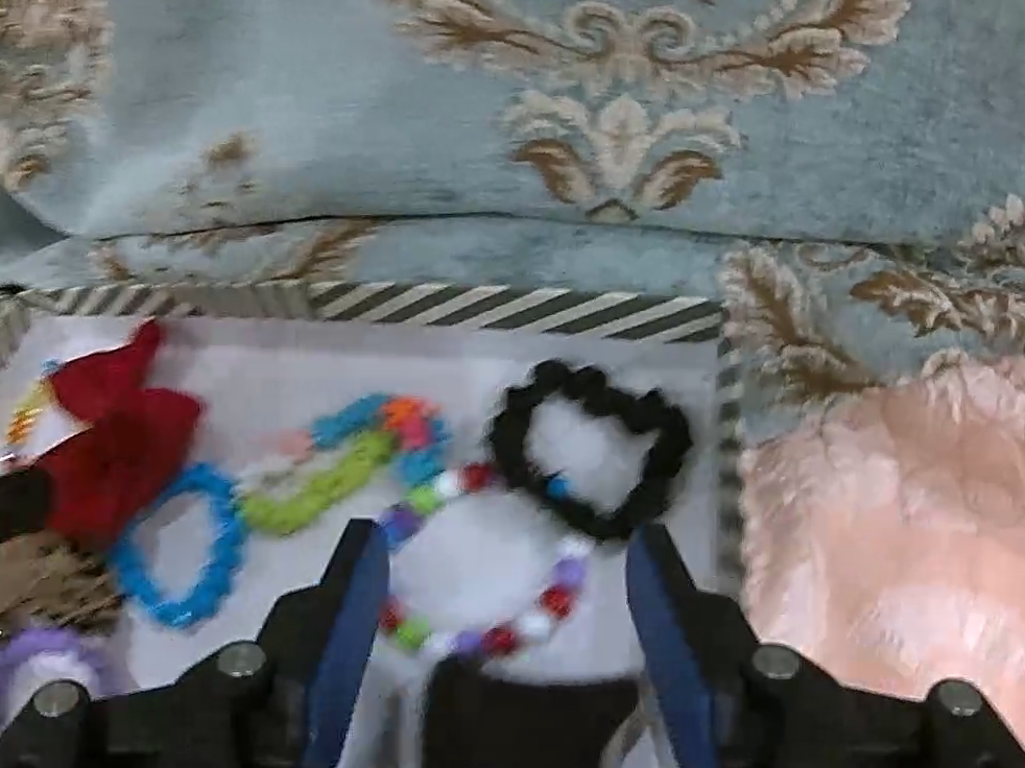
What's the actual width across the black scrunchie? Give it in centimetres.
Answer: Around 6.1 cm, I'd say.
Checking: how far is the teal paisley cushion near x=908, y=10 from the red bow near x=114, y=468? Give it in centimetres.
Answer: I'd say 32.2 cm.
